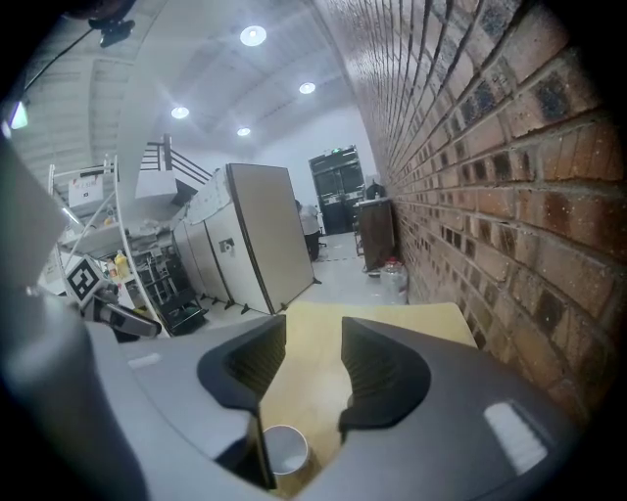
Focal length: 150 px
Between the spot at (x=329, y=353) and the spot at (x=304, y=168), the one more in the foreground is the spot at (x=329, y=353).
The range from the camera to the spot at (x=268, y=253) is 170 centimeters.
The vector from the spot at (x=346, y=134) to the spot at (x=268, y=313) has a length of 557 centimeters.
